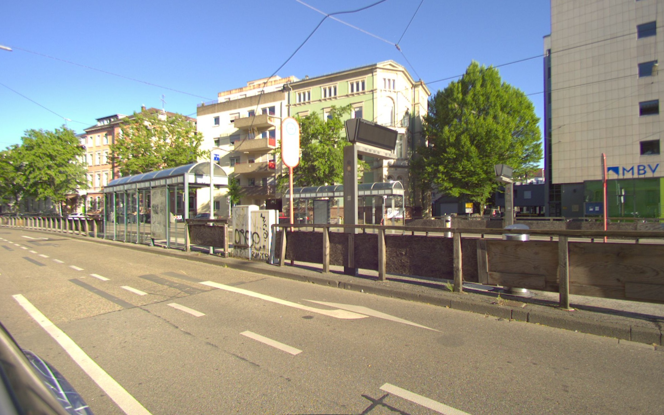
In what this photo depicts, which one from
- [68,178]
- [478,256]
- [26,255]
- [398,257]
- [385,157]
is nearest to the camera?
[478,256]

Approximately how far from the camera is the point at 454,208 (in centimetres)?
4976

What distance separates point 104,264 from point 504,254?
33.3 feet

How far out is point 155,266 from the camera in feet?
30.7

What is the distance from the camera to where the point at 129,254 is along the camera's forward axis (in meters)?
12.3

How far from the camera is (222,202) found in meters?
45.4

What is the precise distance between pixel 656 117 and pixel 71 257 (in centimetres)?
4115

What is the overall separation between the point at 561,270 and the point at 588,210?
97.2 feet

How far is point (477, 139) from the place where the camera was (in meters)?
28.1

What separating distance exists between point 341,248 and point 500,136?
82.5 ft

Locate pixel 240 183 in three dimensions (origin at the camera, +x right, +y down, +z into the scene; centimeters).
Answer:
(-1095, -289, 4393)

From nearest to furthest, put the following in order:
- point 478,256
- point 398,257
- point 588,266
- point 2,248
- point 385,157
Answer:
point 588,266, point 478,256, point 398,257, point 385,157, point 2,248

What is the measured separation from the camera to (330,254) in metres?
7.34

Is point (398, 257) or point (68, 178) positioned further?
point (68, 178)

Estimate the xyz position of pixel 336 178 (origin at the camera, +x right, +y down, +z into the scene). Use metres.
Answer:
(0.86, -2.42, 30.51)

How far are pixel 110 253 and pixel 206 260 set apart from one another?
5.37m

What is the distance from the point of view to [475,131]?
28.5m

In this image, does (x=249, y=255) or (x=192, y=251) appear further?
(x=192, y=251)

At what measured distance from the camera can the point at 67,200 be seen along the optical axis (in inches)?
2505

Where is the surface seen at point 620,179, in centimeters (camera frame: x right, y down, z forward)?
(2299, -203, 2700)

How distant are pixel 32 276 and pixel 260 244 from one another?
5374 mm

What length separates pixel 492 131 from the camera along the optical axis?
27611 millimetres

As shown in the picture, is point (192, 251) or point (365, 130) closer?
point (365, 130)
